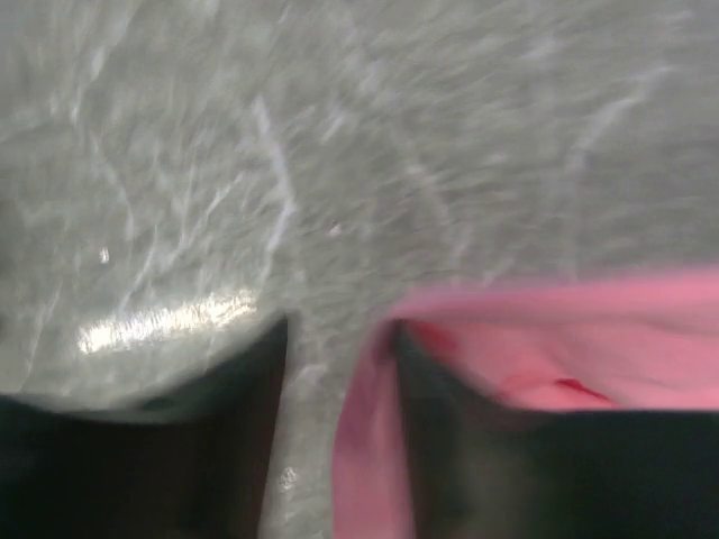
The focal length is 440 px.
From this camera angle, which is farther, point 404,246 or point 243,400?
point 404,246

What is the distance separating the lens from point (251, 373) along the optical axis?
4.37 inches

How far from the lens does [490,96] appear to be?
39.8cm

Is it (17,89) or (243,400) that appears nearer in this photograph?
(243,400)

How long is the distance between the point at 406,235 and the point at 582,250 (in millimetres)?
163

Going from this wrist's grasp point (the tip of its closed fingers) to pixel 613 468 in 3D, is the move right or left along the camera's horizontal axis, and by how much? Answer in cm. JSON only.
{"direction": "right", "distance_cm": 2.5}

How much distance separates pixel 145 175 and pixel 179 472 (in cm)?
32.7

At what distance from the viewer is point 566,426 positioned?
40mm

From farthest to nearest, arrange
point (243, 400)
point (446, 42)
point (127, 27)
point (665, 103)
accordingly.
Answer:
point (665, 103) → point (446, 42) → point (127, 27) → point (243, 400)

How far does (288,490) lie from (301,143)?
0.275m

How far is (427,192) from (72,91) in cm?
29.6

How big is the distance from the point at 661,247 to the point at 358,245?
0.285 metres

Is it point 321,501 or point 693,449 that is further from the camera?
point 321,501

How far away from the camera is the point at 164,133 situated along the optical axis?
0.350m

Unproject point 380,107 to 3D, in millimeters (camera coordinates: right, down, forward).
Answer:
(19, -143, 380)

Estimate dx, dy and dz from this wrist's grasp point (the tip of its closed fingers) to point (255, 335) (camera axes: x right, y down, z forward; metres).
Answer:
(-0.022, 0.000, -0.028)

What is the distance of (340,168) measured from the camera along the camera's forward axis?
36.8 centimetres

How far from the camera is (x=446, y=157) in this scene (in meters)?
0.384

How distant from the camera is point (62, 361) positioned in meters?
0.319

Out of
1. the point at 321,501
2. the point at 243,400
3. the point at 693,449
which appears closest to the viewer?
the point at 693,449

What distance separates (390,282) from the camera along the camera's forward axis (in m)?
0.362

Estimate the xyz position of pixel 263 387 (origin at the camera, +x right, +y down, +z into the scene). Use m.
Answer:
(-0.027, 0.033, 0.124)

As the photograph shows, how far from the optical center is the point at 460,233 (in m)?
0.377

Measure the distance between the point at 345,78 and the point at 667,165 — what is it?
1.041ft

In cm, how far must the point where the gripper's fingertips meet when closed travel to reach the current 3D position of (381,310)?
21.1

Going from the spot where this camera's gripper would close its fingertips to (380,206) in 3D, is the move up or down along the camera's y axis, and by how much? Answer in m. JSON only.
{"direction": "up", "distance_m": 0.073}

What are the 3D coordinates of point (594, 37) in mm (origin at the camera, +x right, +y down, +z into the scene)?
(230, -228, 423)
